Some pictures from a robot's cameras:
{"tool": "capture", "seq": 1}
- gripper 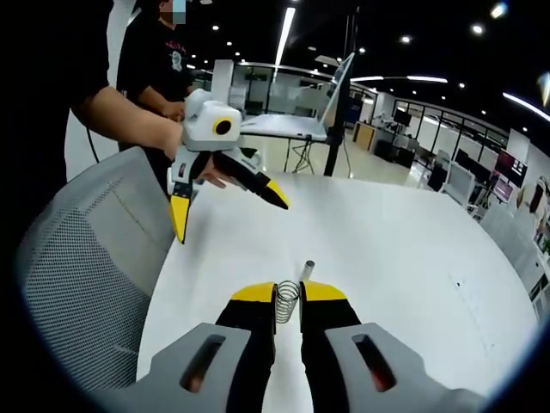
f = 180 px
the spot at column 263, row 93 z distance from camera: 16.2 feet
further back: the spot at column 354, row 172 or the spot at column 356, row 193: the spot at column 354, row 172
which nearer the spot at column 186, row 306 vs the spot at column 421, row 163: the spot at column 186, row 306
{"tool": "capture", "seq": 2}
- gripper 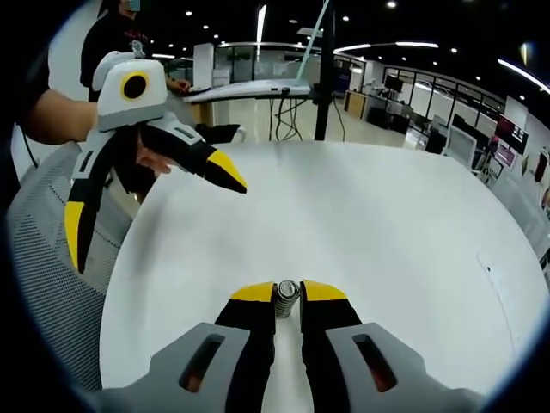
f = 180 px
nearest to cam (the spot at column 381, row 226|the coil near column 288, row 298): the coil near column 288, row 298
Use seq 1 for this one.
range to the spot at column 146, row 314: 0.5 feet
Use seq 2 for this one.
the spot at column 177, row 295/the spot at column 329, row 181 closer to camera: the spot at column 177, row 295
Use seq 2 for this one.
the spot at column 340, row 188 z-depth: 1.0 feet
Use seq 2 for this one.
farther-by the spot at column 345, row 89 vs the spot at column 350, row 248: 15.0 feet
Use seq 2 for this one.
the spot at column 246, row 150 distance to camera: 1.4 feet
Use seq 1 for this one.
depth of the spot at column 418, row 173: 13.6 feet
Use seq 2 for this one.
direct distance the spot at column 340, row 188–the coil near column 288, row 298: 0.8 feet
